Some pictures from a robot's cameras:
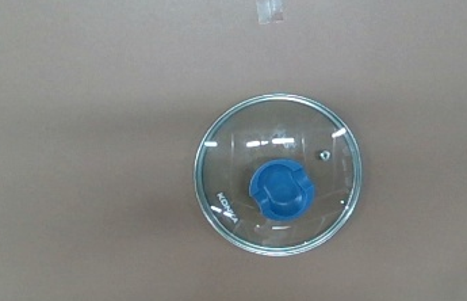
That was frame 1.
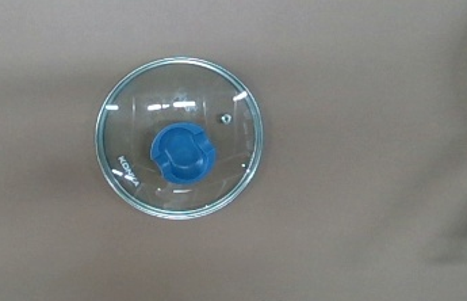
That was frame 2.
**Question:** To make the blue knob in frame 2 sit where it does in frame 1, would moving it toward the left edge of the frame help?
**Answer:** no

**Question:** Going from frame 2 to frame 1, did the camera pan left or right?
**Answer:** left

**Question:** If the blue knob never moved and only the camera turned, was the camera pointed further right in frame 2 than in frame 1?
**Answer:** yes

